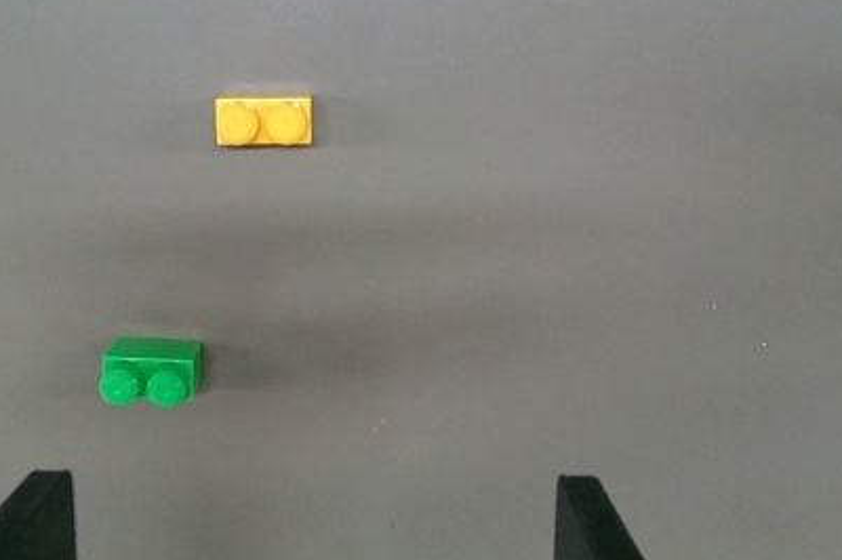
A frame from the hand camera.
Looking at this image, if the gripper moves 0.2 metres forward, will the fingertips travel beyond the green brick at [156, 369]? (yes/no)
no

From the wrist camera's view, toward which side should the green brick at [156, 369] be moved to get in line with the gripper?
right

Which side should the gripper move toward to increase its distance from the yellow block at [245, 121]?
right

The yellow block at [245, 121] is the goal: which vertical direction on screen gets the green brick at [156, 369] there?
up

